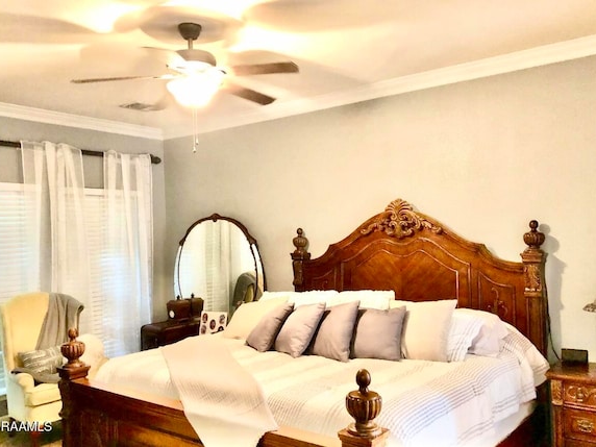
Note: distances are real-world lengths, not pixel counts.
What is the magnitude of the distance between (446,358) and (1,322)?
312cm

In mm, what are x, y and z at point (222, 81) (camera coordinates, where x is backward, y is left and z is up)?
(-2847, 392, 735)

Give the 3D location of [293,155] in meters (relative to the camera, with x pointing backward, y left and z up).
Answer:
(-4.63, 0.04, 0.57)

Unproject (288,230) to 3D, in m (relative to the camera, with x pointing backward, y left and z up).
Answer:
(-4.66, 0.08, -0.06)

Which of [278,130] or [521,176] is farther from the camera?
[278,130]

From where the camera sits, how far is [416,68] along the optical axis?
145 inches

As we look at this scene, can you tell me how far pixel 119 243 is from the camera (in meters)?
5.05

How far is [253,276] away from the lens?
15.8 ft

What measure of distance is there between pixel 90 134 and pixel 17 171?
76cm

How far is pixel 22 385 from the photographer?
12.3ft

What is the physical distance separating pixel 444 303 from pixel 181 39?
84.9 inches

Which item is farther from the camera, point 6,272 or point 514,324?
point 6,272

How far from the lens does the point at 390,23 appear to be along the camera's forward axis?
2862 millimetres

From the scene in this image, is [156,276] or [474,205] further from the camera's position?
[156,276]

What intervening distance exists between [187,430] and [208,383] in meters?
0.23

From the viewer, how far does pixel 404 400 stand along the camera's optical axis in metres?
2.32

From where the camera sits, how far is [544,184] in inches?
135

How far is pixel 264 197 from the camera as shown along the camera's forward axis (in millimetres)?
4825

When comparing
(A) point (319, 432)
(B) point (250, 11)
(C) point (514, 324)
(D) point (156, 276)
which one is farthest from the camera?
(D) point (156, 276)

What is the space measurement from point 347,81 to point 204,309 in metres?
2.53

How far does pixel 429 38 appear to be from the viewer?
3.10 metres

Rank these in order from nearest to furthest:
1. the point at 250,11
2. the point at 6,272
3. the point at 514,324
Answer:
the point at 250,11, the point at 514,324, the point at 6,272

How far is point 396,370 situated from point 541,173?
5.14 ft
